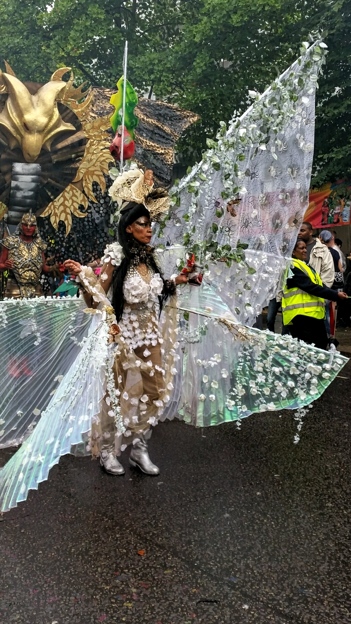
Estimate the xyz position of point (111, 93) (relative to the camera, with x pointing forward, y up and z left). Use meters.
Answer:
(9.77, 3.61, 1.06)

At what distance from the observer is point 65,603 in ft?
8.58

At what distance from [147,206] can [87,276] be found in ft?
1.87

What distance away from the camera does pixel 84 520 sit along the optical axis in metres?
3.36

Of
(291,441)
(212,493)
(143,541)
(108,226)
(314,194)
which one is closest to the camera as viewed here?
(143,541)

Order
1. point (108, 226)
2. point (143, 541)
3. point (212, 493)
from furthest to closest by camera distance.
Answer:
point (108, 226) > point (212, 493) > point (143, 541)

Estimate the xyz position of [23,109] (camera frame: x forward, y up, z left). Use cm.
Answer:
(629, 215, 162)

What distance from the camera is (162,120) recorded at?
10.2 meters

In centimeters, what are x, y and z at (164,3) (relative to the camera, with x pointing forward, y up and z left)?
(1531, 807, 28)

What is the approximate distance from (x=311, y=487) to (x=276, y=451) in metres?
0.72

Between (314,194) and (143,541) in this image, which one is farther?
(314,194)

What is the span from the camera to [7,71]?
6.29m

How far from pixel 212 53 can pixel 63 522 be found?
475 inches

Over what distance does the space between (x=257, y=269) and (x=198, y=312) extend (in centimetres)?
49

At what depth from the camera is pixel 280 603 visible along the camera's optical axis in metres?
2.63

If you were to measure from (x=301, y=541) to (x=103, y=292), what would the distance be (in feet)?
5.72

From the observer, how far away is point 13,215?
6483 mm

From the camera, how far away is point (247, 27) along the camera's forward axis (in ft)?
41.9

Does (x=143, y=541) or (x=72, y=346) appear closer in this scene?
(x=143, y=541)

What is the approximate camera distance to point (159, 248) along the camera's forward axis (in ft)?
13.1

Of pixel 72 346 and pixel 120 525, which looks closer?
pixel 120 525

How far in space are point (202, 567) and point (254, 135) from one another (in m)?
2.46

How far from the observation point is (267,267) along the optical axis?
13.2 feet
